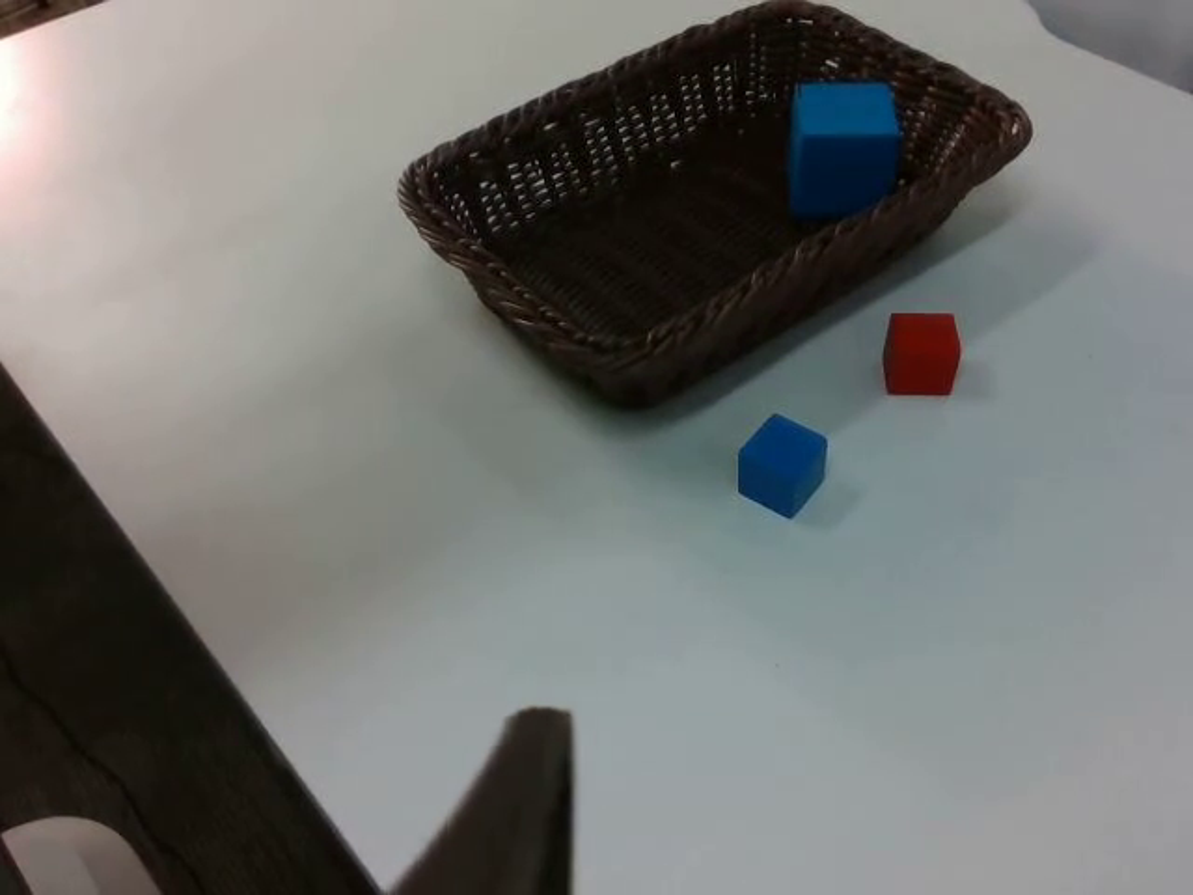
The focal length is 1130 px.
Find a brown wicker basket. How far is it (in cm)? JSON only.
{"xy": [616, 219], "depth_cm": 63.5}
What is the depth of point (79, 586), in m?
1.427
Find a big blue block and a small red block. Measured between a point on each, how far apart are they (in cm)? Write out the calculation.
Big blue block: at (843, 157), depth ≈ 58.8 cm
Small red block: at (921, 355), depth ≈ 53.1 cm
Difference across the image ≈ 11.1 cm
Depth difference = 58.8 - 53.1 = 5.7 cm
Total distance = √(difference across the image² + depth difference²) = √(11.1² + 5.7²) = 12.5 cm
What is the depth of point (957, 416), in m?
0.537
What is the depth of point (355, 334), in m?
0.593
